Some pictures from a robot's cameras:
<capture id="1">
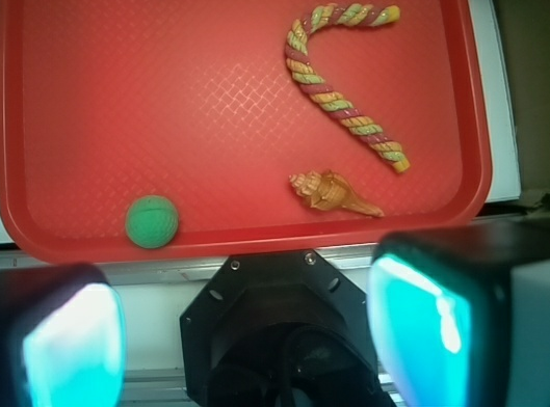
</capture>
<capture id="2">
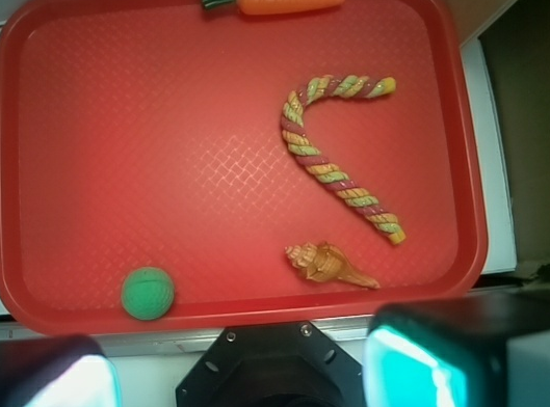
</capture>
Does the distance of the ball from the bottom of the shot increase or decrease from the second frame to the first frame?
Increase
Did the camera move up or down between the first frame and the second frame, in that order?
Up
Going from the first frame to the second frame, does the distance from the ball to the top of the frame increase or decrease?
Increase
